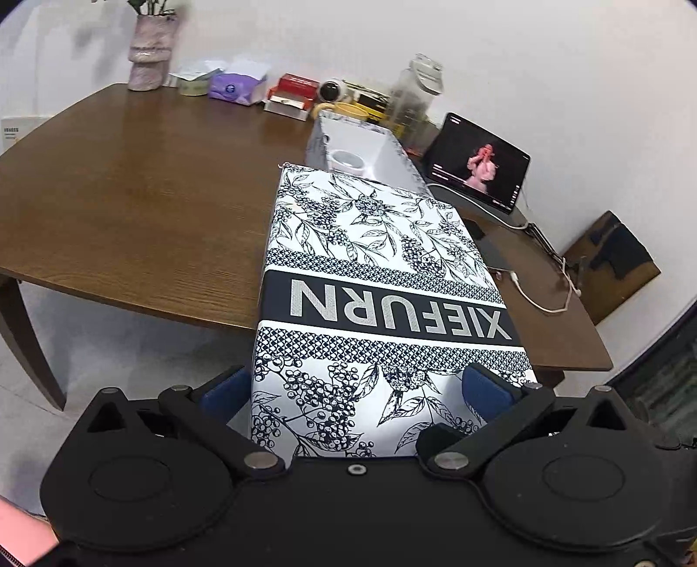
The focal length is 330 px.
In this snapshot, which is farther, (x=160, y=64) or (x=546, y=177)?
(x=546, y=177)

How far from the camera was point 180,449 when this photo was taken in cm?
5.6

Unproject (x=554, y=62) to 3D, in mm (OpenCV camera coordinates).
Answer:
(516, -587, 574)

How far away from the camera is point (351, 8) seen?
1.752 ft

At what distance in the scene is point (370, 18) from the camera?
55.1 cm

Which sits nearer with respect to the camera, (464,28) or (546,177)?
(464,28)

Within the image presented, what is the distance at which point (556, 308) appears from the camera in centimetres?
54.5

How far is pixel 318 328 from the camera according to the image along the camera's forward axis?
13.2 centimetres

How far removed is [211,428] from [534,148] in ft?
3.191

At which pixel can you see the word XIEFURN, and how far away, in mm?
[396, 314], 151 mm

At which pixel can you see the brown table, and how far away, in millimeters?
[130,210], 330 millimeters

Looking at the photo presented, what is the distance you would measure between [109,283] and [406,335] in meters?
0.293

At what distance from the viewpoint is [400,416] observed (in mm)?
121

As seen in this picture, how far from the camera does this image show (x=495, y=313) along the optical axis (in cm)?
17.5

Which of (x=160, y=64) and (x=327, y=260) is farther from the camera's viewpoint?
(x=160, y=64)

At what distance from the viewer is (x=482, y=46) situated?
58.0cm

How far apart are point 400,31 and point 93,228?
724 mm

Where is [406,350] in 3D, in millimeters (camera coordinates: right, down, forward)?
(22, 27, 140)

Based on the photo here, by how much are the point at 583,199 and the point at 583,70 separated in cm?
43.7
